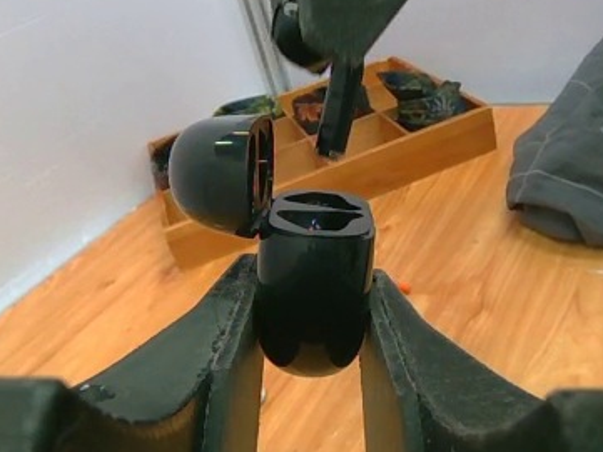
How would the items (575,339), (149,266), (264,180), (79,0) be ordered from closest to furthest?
(264,180), (575,339), (149,266), (79,0)

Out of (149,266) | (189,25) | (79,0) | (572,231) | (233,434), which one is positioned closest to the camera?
(233,434)

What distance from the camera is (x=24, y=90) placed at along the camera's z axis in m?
0.702

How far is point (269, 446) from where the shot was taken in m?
0.423

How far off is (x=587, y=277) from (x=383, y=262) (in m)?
0.164

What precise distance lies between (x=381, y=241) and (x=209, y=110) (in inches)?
17.44

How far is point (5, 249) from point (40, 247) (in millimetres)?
41

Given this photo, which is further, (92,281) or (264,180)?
(92,281)

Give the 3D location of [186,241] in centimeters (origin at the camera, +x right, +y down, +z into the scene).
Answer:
(-10.9, 1.4, 62.2)

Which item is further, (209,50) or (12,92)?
(209,50)

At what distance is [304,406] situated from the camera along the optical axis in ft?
1.459

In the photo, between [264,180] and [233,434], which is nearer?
[233,434]

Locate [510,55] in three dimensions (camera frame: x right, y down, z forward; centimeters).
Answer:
(26.4, -21.5, 80.8)

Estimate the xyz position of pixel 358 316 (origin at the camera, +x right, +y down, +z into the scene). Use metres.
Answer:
(0.010, 0.015, 0.113)

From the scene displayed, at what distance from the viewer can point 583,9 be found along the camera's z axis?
0.731 meters

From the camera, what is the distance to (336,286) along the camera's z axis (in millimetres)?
108

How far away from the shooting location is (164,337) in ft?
0.325

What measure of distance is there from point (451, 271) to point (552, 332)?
0.106 meters

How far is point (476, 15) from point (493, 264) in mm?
418

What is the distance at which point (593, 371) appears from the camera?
0.400 meters

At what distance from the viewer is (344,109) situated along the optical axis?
0.402 ft

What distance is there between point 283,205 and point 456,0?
76.8cm

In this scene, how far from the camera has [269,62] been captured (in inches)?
39.73
